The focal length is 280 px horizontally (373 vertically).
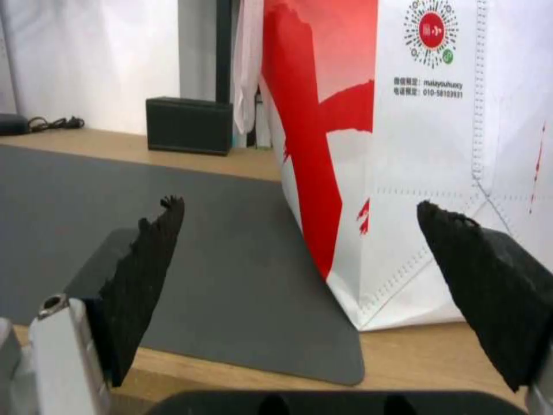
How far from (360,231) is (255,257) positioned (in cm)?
17.6

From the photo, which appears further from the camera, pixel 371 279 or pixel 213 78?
pixel 213 78

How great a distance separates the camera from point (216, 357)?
25.0 cm

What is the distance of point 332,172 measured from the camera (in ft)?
0.809

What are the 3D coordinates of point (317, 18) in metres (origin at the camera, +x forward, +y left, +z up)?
(0.235, -0.034, 0.118)

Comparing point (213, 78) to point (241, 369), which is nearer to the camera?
point (241, 369)

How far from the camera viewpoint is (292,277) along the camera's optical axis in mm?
355

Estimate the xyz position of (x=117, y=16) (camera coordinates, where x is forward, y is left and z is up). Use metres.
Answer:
(0.805, 0.456, 0.411)

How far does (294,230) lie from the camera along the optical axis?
454 millimetres

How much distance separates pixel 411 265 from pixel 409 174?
0.064 meters

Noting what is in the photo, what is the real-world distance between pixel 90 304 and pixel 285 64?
0.738 feet

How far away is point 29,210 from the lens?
0.422 meters

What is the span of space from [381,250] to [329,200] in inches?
2.19

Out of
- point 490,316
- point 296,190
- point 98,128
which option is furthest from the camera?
point 98,128

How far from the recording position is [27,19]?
32.88 inches

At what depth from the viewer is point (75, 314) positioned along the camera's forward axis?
0.072 metres

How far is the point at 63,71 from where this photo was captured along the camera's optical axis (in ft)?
2.818

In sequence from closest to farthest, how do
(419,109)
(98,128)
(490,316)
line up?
(490,316) → (419,109) → (98,128)

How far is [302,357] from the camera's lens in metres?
0.254

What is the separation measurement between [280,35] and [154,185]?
394 mm

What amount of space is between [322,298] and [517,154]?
211mm

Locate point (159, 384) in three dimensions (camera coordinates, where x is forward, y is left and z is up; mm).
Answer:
(235, 97, -111)
